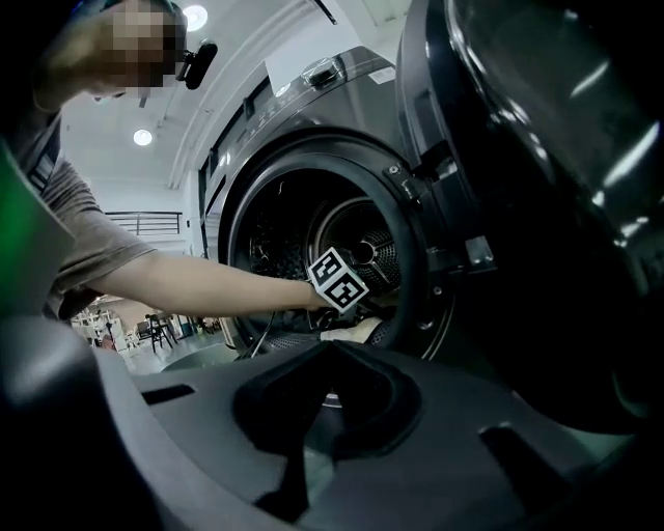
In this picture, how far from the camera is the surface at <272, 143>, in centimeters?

Looks like 23.1 cm.

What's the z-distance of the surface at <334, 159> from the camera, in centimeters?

That's 19.8 cm.

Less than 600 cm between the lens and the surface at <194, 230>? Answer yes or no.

Yes

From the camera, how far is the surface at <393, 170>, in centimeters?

Close to 16.2 cm.

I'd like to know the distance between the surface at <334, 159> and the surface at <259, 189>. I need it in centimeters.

Approximately 16.3 cm.

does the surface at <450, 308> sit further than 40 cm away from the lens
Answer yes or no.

No

